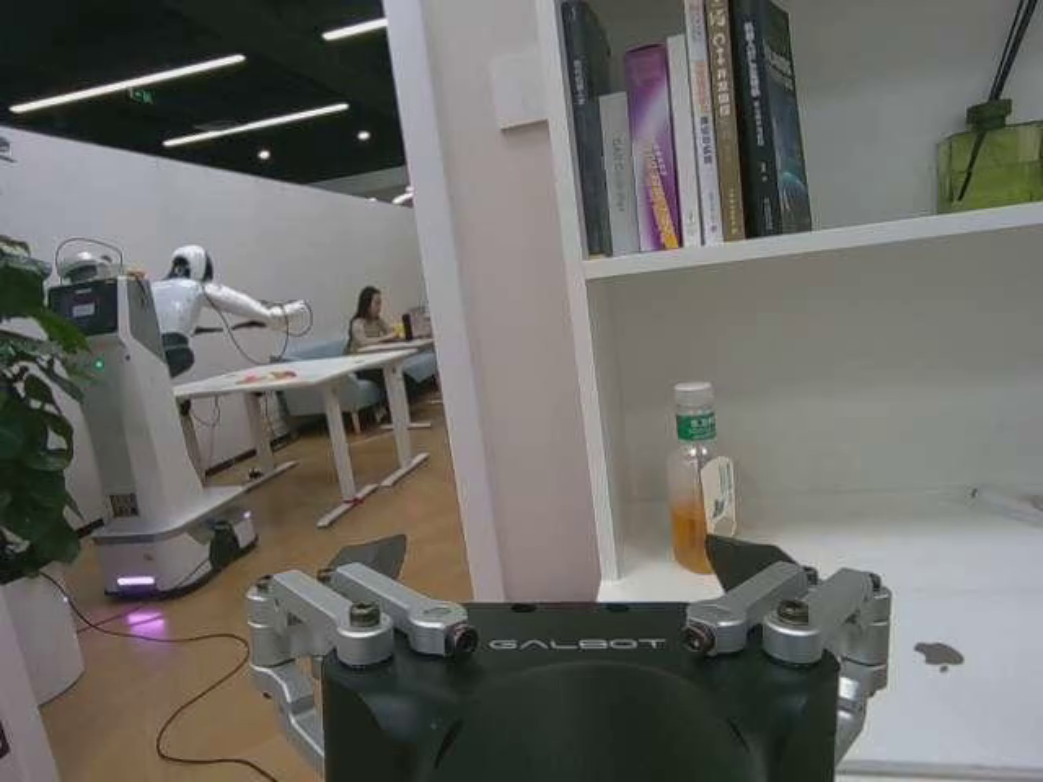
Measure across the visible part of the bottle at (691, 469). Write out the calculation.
Real span ≈ 20.5 cm
Edges: (688, 567), (694, 381)
Span in pixels = sqrt((694 - 688)^2 + (567 - 381)^2) = 186 px
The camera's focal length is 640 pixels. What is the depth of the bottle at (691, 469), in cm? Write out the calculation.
Distance = focal length * real span / span in pixels = 640 * 20.5 / 186 = 70.5 cm
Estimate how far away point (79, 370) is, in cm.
231.1
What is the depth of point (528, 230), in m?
0.88
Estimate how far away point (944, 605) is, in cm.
55.3
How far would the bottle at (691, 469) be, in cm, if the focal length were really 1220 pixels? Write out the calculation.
Distance = focal length * real span / span in pixels = 1220 * 20.5 / 186 = 134.5 cm
